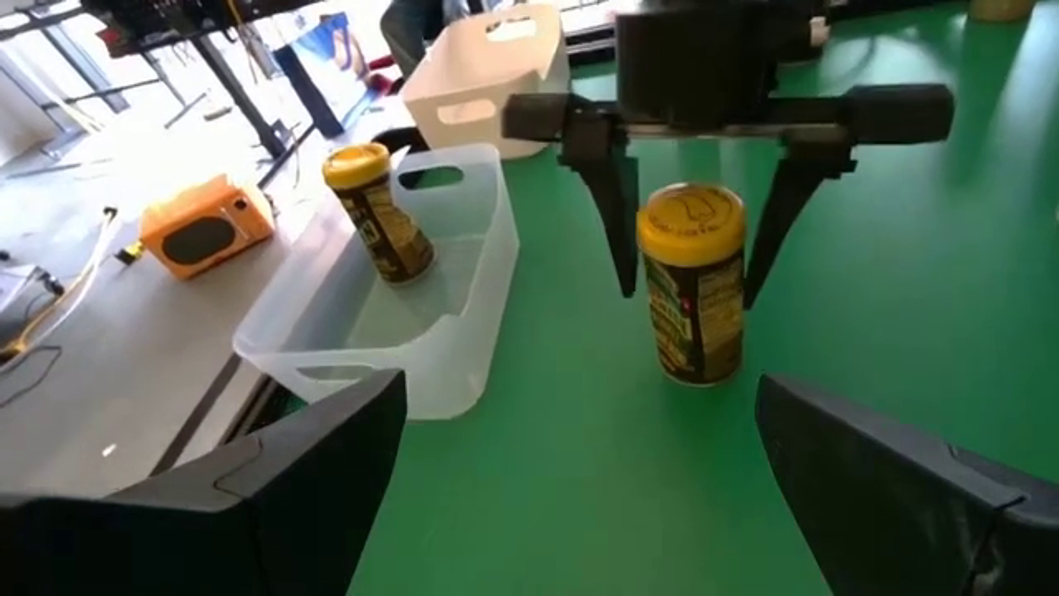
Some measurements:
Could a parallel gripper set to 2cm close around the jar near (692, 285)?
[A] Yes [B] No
B
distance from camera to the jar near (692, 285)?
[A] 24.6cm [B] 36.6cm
A
